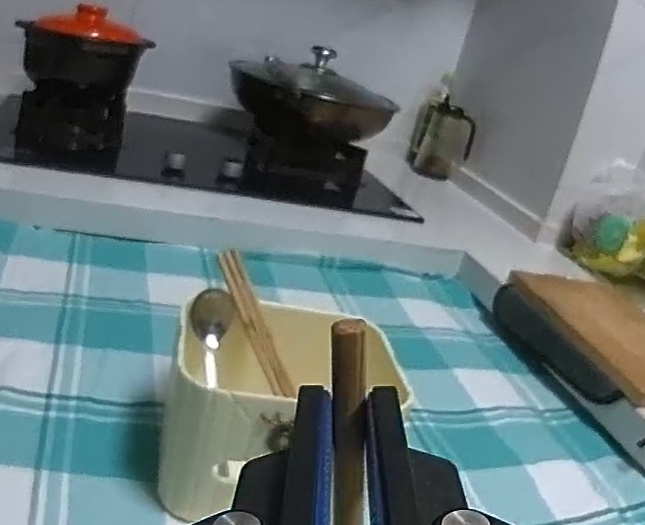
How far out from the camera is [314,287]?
2.739 ft

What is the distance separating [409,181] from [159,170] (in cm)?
58.5

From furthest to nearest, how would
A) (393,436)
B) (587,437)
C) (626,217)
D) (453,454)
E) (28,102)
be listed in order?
1. (626,217)
2. (28,102)
3. (587,437)
4. (453,454)
5. (393,436)

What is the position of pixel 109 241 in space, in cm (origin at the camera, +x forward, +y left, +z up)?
(78.2, 28.2, 2.7)

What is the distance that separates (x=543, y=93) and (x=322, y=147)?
18.40 inches

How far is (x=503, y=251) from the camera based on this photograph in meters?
1.026

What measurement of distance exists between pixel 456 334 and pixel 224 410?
1.653 feet

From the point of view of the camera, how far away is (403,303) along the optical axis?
862mm

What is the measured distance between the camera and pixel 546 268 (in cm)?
101.6

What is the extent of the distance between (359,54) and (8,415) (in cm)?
116.6

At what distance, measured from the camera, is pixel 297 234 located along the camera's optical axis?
87.4 cm

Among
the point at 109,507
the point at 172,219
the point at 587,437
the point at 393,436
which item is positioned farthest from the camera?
the point at 172,219

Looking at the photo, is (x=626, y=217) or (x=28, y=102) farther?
(x=626, y=217)

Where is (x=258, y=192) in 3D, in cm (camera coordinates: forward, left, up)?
(95.4, 10.0, 10.9)

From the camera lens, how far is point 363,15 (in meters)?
1.343

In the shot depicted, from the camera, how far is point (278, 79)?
3.257 feet

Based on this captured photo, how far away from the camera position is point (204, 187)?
907 millimetres

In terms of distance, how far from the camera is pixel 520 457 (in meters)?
0.587

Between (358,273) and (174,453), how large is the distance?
21.28 inches

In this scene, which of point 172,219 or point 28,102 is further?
point 28,102

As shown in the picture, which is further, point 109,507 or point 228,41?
point 228,41

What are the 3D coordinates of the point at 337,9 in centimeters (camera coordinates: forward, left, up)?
(132.1, -3.3, 57.3)

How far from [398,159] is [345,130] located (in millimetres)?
458
